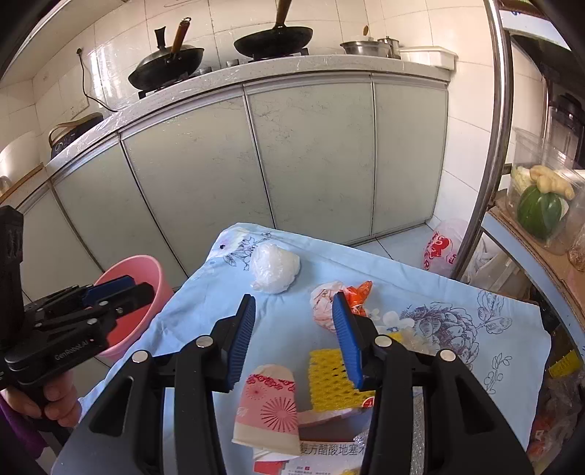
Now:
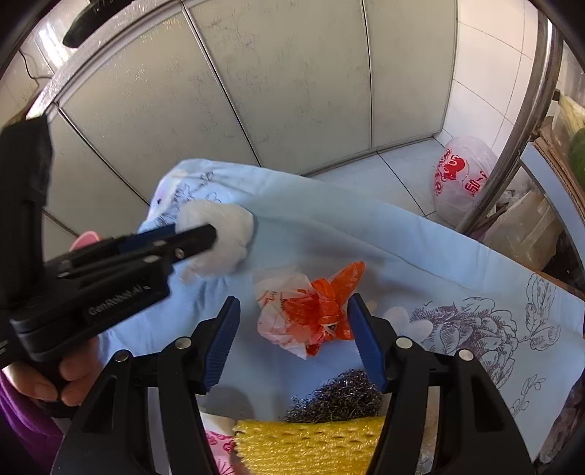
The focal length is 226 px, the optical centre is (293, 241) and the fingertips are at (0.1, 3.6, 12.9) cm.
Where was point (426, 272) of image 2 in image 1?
[407, 291]
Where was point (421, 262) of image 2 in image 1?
[404, 286]
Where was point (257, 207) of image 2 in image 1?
[306, 255]
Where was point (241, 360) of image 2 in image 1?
[289, 348]
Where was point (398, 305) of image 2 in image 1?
[392, 310]
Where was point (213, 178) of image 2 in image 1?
[271, 236]
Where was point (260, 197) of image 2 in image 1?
[307, 251]
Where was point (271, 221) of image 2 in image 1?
[313, 263]
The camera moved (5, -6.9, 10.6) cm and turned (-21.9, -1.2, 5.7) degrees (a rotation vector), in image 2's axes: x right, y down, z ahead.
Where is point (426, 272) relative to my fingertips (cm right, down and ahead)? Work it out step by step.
Match in image 1: (407, 291)
Lens distortion: significant, but it mostly cancels in the depth
Corrected for the turn = (407, 291) rotated by (21.9, 1.2, -5.7) degrees = (413, 192)
Shift in y = 192 - 272 = -80 px
Pixels from centre = 192 - 241 = -49 px
Depth = (focal length * move down - pixels from centre * move ahead) / shift = (226 * (-6.9) - (-49) * 10.6) / (-80) = (-1559.4 - (-519.4)) / (-80) = -1040 / (-80) = 13.0 cm
Right of the camera ≈ 8.8 cm
Down from the camera ≈ 2.0 cm
From the fingertips = (right, down, depth) - fingertips = (8.8, 2.0, 13.0) - (0.1, 3.6, 12.9) = (8.7, -1.6, 0.1) cm
Between the fingers? no
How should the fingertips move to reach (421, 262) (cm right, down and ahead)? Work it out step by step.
Match in image 1: (404, 286)
Lens distortion: significant, but it mostly cancels in the depth
Corrected for the turn = (404, 286) rotated by (21.9, 1.2, -5.7) degrees = (410, 187)
Shift in y = 187 - 262 = -75 px
Pixels from centre = 187 - 241 = -54 px
Depth = (focal length * move down - pixels from centre * move ahead) / shift = (226 * (-6.9) - (-54) * 10.6) / (-75) = (-1559.4 - (-572.4)) / (-75) = -987 / (-75) = 13.2 cm
Right of the camera ≈ 8.5 cm
Down from the camera ≈ 1.4 cm
From the fingertips = (right, down, depth) - fingertips = (8.5, 1.4, 13.2) - (0.1, 3.6, 12.9) = (8.4, -2.2, 0.3) cm
Between the fingers? no
